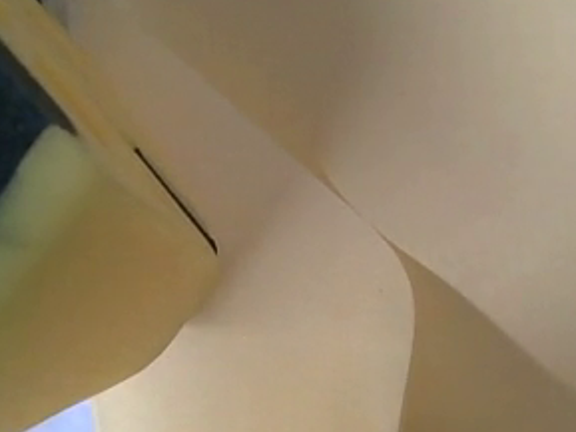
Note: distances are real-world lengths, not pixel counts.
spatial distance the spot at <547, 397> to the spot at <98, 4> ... 79 mm
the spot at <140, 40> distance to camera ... 110 mm
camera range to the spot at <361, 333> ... 98 mm
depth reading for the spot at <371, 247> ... 97 mm
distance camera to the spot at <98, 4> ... 112 mm
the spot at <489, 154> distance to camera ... 91 mm
